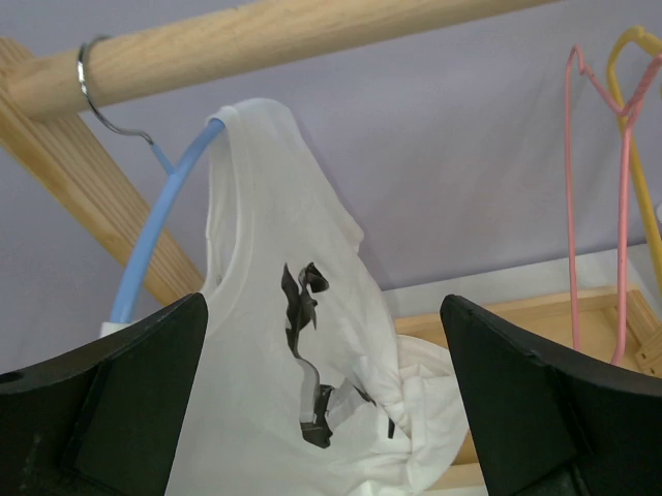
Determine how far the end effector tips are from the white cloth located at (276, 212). About 24.3 cm straight-line.
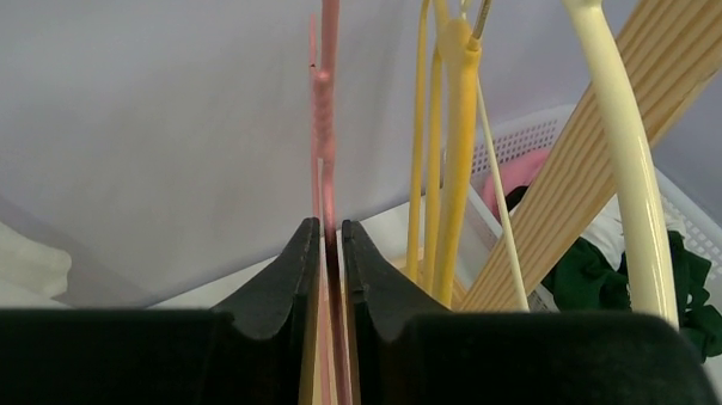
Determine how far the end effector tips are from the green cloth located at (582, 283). About 43.9 cm straight-line.
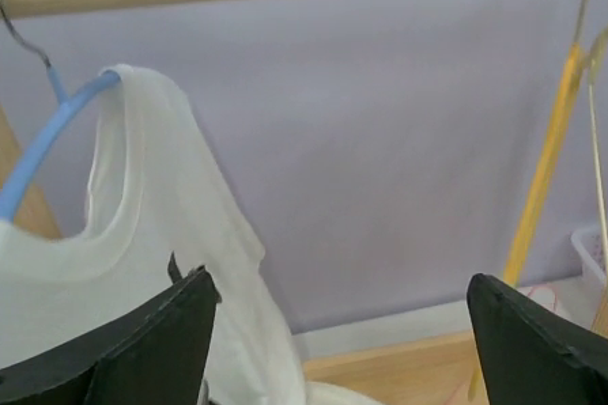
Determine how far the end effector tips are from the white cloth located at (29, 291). About 18.6 cm straight-line.
